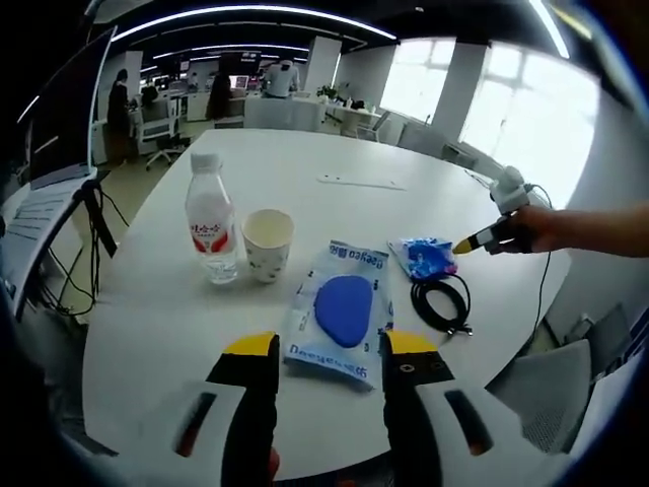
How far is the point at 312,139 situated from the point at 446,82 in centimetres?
291.3

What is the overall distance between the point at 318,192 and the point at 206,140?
598 mm

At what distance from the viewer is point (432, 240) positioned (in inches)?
16.42

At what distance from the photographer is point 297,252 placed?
0.340m

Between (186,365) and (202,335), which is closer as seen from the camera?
(186,365)

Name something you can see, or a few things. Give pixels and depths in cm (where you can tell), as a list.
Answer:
- water bottle (210,222)
- round white tabletop (406,218): 50.5 cm
- flat wipes pack (342,312): 25.8 cm
- coiled black cable (441,300)
- thin flat strip (361,182): 61.4 cm
- paper cup (268,242)

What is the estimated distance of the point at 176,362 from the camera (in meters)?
0.162

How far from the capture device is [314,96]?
359.1cm

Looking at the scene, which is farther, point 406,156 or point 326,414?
point 406,156

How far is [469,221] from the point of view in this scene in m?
0.603

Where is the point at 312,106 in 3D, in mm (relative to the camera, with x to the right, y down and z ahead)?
(-106, -782, 1048)

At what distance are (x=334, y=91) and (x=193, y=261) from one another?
12.250 feet

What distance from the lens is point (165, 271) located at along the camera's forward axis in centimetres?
24.5

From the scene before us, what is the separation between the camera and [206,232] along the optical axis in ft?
0.647

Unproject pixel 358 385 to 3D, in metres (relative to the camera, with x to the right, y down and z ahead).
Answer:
(0.030, 0.158, 0.198)

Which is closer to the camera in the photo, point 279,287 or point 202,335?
point 202,335

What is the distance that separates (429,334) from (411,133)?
252.3 centimetres

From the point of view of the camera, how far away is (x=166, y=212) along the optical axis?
13.31 inches
